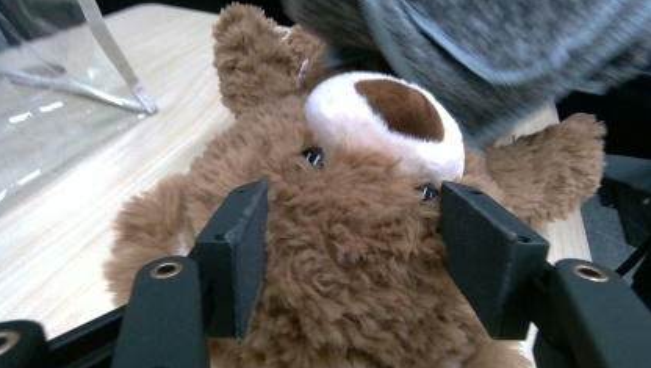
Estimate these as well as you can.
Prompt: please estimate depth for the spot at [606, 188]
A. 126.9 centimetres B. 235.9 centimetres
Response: A

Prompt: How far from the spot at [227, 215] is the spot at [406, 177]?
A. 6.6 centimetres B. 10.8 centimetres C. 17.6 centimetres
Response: A

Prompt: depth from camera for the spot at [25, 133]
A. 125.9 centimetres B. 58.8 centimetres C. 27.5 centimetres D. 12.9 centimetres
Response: C

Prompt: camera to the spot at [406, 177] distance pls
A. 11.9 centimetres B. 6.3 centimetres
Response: A

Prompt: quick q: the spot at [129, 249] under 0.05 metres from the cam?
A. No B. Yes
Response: A

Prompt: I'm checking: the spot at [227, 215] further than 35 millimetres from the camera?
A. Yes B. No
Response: A

